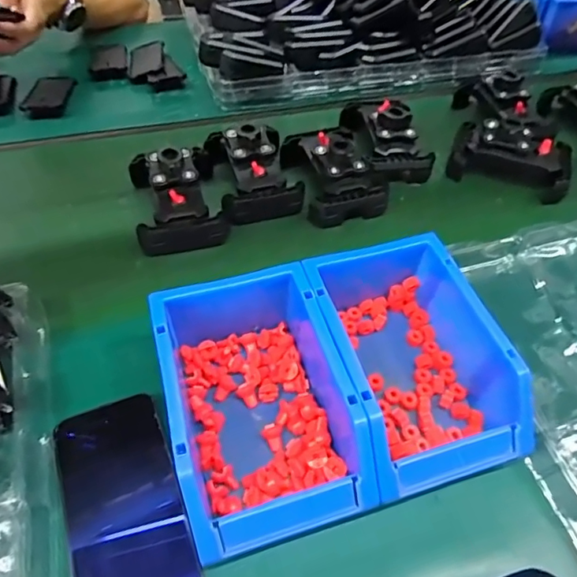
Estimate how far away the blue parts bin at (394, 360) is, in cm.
38.3
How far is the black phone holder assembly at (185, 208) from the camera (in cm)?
51.4
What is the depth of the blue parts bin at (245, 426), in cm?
36.3
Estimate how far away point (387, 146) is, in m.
0.56
